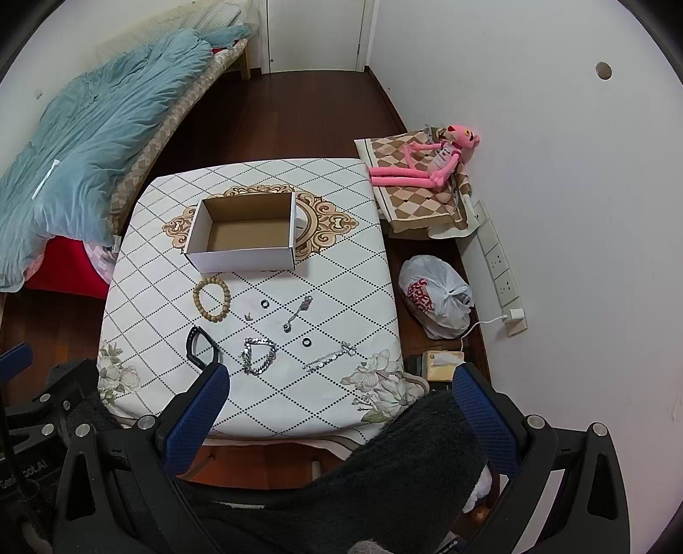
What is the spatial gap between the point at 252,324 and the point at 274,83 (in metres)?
2.179

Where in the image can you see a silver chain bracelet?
(258, 354)

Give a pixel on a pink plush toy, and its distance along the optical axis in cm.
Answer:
(445, 155), 79.4 cm

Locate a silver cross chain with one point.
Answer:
(330, 357)

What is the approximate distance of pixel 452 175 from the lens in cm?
85.7

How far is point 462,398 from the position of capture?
0.094 metres

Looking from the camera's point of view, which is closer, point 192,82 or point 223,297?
point 223,297

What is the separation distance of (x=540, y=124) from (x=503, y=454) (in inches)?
28.57

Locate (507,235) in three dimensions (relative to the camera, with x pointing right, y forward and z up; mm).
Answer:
(477, 652, 125)

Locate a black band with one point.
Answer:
(201, 345)

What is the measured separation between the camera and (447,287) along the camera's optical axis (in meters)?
0.764

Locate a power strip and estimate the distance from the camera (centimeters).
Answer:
[501,263], 68.7 centimeters

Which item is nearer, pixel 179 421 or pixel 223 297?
pixel 179 421

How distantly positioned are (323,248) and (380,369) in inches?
9.04

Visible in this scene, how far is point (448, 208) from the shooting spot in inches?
34.27

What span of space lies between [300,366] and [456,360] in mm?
561

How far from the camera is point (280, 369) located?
0.373m

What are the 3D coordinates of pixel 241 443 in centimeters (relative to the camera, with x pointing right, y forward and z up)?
(-16.7, 35.6, -27.5)

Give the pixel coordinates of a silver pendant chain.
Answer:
(302,307)

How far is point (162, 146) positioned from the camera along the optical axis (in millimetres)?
698

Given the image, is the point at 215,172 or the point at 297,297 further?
the point at 215,172

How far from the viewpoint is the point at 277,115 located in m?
1.454

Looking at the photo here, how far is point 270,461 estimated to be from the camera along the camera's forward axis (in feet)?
2.083
